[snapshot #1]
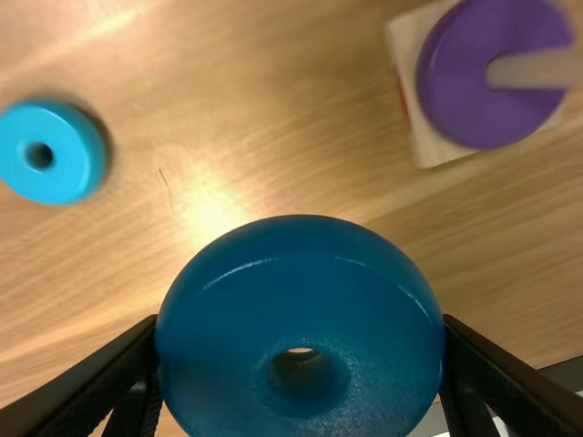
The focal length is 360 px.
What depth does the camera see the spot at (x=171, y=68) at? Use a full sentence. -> The z-distance from the camera to the spot at (x=171, y=68) is 20.8 cm.
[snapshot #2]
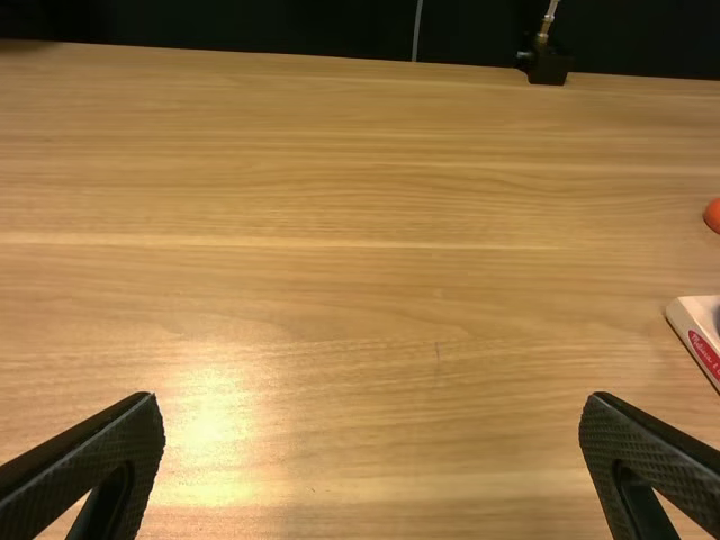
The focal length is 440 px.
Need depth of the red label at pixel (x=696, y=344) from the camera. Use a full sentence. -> The red label at pixel (x=696, y=344) has a depth from the camera of 25.6 cm.
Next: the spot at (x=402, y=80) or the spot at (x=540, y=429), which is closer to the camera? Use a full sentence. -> Checking the spot at (x=402, y=80) against the spot at (x=540, y=429), the one with less depth is the spot at (x=540, y=429).
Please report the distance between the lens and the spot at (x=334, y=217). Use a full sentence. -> In this image, the depth of the spot at (x=334, y=217) is roughly 32.9 cm.
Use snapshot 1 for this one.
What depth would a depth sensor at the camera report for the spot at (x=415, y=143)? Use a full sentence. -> Relative to the camera, the spot at (x=415, y=143) sits at a depth of 21.0 cm.
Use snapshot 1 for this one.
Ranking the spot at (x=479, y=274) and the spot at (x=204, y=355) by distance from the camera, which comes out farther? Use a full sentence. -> Comparing how far the spot at (x=479, y=274) and the spot at (x=204, y=355) are from the camera, the farther is the spot at (x=479, y=274).
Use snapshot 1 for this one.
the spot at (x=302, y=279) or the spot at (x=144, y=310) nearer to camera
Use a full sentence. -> Of the two, the spot at (x=302, y=279) and the spot at (x=144, y=310), the one nearest the camera is the spot at (x=302, y=279).
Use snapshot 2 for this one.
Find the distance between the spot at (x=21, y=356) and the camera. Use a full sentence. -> The distance from the camera to the spot at (x=21, y=356) is 22.8 cm.
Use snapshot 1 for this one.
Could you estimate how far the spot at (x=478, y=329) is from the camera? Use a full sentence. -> Along the camera's viewing axis, the spot at (x=478, y=329) is 27.1 cm out.
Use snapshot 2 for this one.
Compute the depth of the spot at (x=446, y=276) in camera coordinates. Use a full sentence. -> The range from the camera to the spot at (x=446, y=276) is 29.4 cm.
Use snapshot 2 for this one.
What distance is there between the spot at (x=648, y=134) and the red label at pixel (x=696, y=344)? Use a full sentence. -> The spot at (x=648, y=134) and the red label at pixel (x=696, y=344) sit about 30.6 cm from each other.
